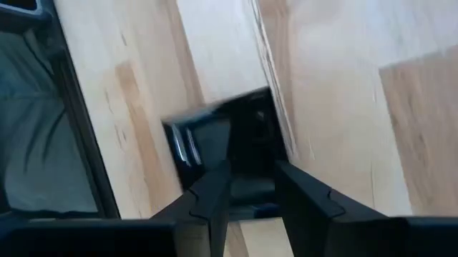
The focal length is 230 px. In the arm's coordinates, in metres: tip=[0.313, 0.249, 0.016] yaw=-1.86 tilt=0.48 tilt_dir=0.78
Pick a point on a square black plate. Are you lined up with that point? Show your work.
Square black plate: at (236, 139)
Spot straight below the gripper: (267, 158)
Offset right in the picture ~ -0.017 m
Offset up in the picture ~ 0.009 m
Picture right, in the arm's axes = (cos(yaw), sin(yaw)) = (cos(-1.86), sin(-1.86)) = (-0.285, -0.958)
Picture up, in the arm's axes = (-sin(yaw), cos(yaw)) = (0.958, -0.285)
Move = offset right * picture right + offset up * picture up = -0.017 * (-0.285, -0.958) + 0.009 * (0.958, -0.285) = (0.013, 0.014) m
New position = tip + move = (0.313, 0.249) + (0.013, 0.014) = (0.326, 0.263) m
Length of the move = sqrt(0.013**2 + 0.014**2) = 0.019 m
Lined up (within 0.02 m)? 0.019 < 0.02, so yes
